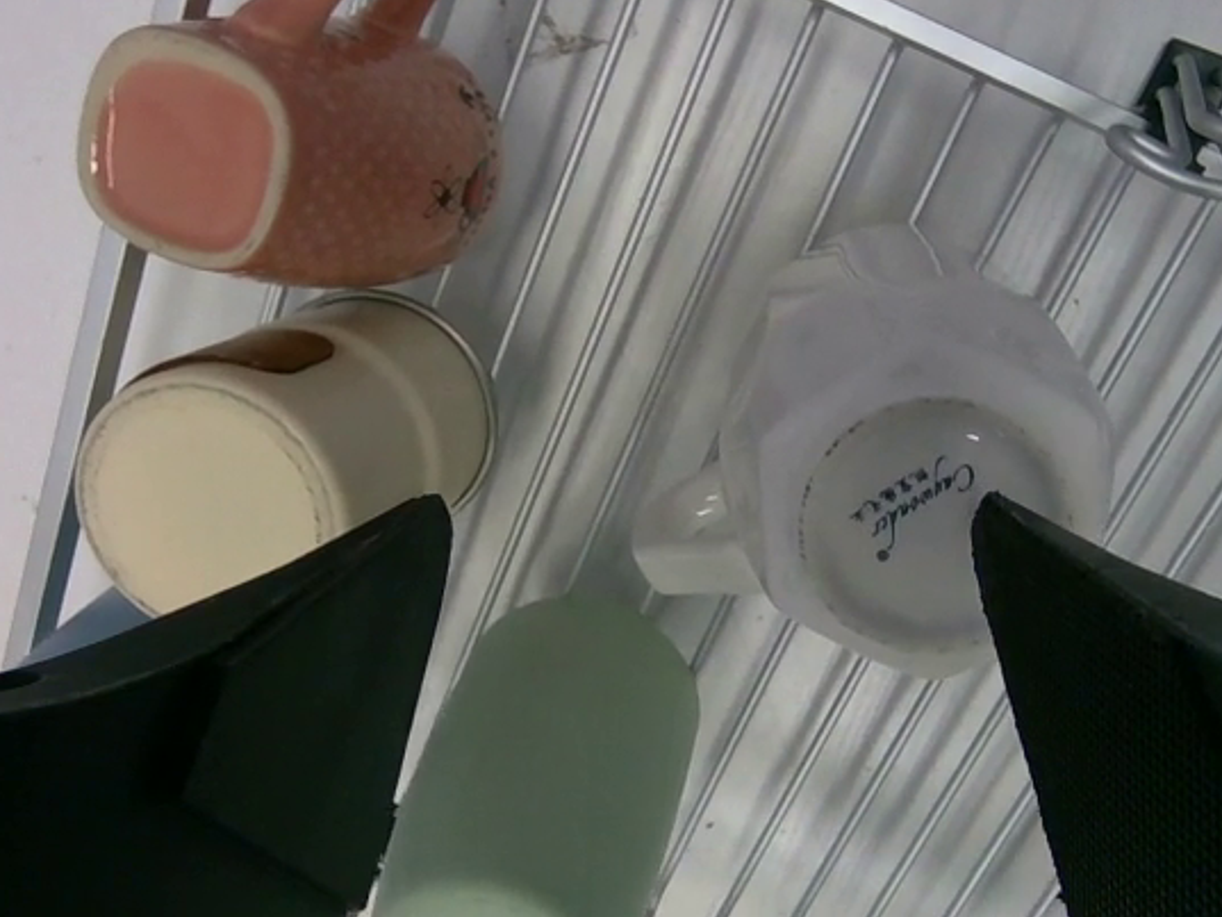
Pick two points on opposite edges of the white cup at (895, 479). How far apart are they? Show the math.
True size ≈ 7.1 cm
Opposite edges: (809, 629), (1004, 290)
Size in the image = sqrt((1004 - 809)^2 + (629 - 290)^2) = 391 px
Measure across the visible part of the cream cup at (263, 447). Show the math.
True size ≈ 10.7 cm
Opposite edges: (79, 514), (484, 369)
Size in the image = sqrt((484 - 79)^2 + (514 - 369)^2) = 430 px
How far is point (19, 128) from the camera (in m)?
0.313
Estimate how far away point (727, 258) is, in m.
0.301
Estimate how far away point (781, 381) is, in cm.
15.9
